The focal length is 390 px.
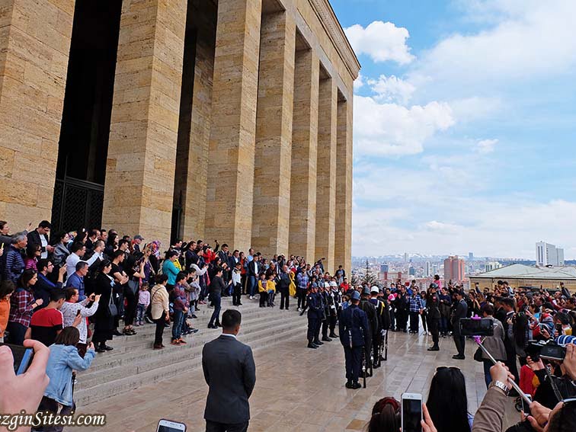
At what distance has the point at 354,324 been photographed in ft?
24.5

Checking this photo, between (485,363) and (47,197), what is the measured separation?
395 inches

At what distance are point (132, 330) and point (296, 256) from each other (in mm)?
12810

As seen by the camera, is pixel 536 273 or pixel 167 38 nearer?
pixel 167 38

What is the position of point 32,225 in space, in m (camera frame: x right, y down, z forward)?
(-5.76, 0.22, 8.94)

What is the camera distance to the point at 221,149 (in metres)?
16.6

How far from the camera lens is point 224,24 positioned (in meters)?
17.2

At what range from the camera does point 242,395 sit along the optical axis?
3654 millimetres

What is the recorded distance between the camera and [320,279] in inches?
549

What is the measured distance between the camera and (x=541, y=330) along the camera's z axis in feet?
19.5

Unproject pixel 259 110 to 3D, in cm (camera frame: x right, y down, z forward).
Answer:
(-145, -541, 1989)

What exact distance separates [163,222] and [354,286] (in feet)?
33.7

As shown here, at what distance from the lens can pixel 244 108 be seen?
1679cm

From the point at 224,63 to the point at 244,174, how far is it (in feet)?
16.2

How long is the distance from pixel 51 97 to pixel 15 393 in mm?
9080

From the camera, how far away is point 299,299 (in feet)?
50.1

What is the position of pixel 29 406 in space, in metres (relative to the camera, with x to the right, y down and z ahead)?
(-1.67, 1.23, 2.56)

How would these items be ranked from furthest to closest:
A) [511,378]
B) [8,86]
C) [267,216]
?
[267,216] → [8,86] → [511,378]

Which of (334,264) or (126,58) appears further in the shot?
(334,264)

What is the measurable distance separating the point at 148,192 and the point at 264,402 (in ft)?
24.2

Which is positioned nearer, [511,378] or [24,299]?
[511,378]

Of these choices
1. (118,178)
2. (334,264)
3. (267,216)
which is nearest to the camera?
(118,178)

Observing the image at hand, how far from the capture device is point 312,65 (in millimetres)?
23684
